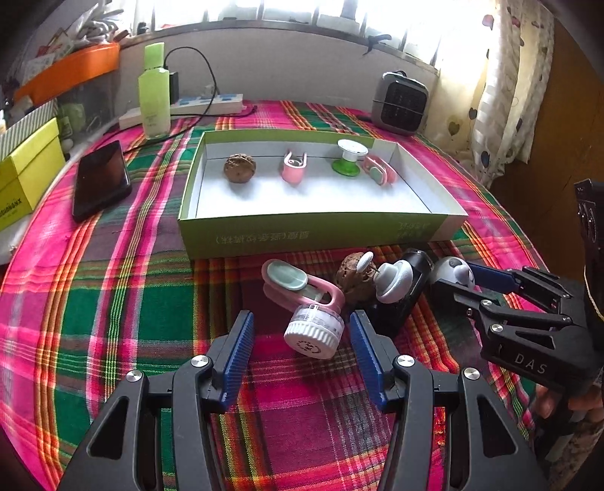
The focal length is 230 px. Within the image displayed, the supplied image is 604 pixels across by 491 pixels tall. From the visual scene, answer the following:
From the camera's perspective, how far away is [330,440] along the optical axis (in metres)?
0.089

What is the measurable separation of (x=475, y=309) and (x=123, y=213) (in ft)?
0.928

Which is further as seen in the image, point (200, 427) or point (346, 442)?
point (346, 442)

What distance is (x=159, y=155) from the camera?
233 millimetres

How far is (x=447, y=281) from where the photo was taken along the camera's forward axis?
0.140 meters

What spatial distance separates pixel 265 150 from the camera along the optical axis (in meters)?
0.237

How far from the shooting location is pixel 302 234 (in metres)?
0.148

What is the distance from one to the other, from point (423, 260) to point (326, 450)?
134mm

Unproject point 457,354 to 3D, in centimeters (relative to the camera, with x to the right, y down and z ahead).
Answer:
(10.9, 6.8, 12.6)

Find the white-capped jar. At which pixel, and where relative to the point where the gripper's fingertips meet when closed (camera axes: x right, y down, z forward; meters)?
[315,331], offset (0.006, -0.001, -0.030)

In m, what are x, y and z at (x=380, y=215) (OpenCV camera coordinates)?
(0.053, -0.028, 0.151)

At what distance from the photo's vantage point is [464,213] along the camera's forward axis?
7.16 inches

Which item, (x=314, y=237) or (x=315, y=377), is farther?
(x=314, y=237)

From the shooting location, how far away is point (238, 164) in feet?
0.626

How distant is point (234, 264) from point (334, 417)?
4.33 inches

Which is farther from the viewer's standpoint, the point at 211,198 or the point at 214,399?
the point at 211,198

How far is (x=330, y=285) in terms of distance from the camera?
4.95 inches

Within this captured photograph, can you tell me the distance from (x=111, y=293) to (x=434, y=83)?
0.924 metres
